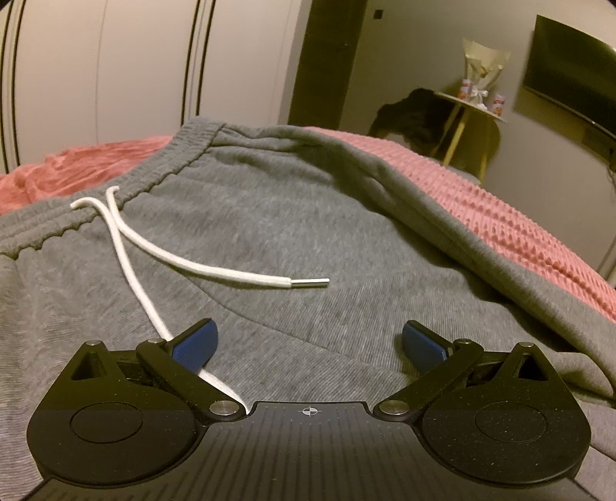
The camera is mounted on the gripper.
Is the separation between the white drawstring seen at column 200, row 268 and the camera under 30cm? (yes/no)
yes
How far from the camera would you say the pants seen at column 269, row 216 is? Use a full sentence.
The camera sees the pants seen at column 269, row 216 at a depth of 22.1cm.
Straight-line distance, the blanket seen at column 519, row 231 to the pants seen at column 269, row 216? Use a full sentence.
The Euclidean distance from the blanket seen at column 519, row 231 to the pants seen at column 269, row 216 measures 38.9cm.
What's the additional depth of the point at column 444, row 282 compared with the point at column 141, row 310? Use a full sentence.
The additional distance from the camera to the point at column 444, row 282, beyond the point at column 141, row 310, is 6.3cm.
I'd like the distance from the camera to the blanket seen at column 519, row 231. Use a full sentence.
Along the camera's viewing axis, the blanket seen at column 519, row 231 is 36.9cm out.
Which has the lower depth value, the point at column 470, row 91 or the point at column 251, row 36? Use a full sentence.
Of the point at column 470, row 91 and the point at column 251, row 36, nearest the camera position is the point at column 251, row 36.
Find the real distance, not the image one, between the white drawstring seen at column 200, row 268 and the point at column 402, row 222. Use a full sentence.
A string stretched from the white drawstring seen at column 200, row 268 to the point at column 402, row 222 would measure 18.1cm.
